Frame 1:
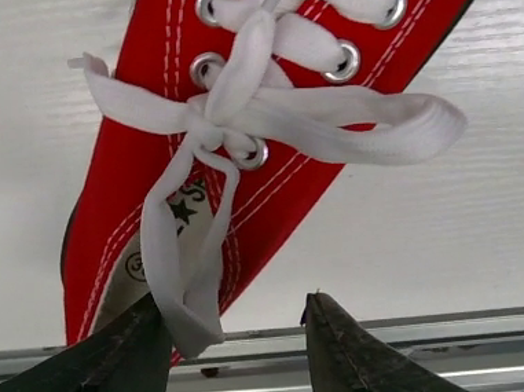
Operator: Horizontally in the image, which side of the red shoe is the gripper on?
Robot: Left.
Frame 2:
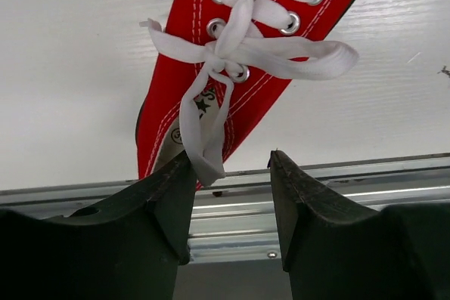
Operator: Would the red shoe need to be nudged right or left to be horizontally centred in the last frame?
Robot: Left.
